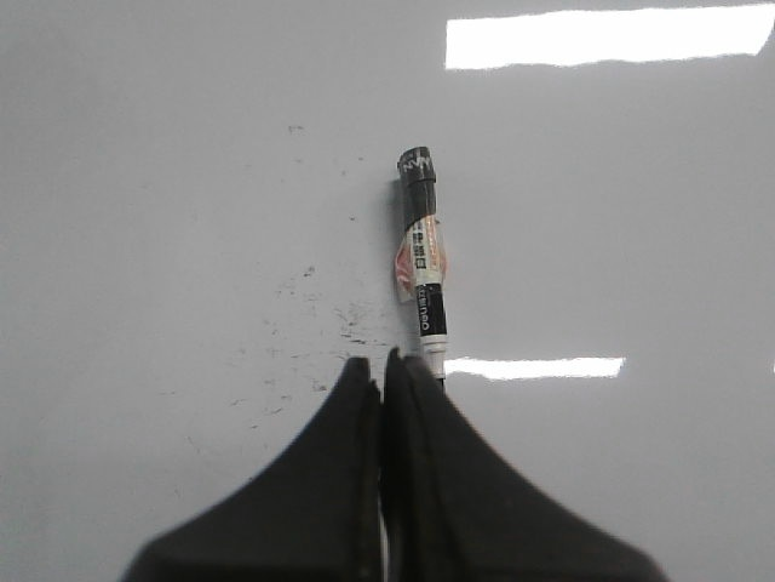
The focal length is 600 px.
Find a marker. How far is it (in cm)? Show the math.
Location: (420, 261)
Opposite edges: (421, 147), (421, 347)
Apparent span = 347 - 147 = 200 px
Actual span ≈ 11.1 cm
Depth = focal length * actual span / apparent span = 600 * 11.1 / 200 = 33.3 cm
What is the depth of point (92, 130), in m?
0.367
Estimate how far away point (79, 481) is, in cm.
32.4
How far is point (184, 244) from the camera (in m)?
0.352
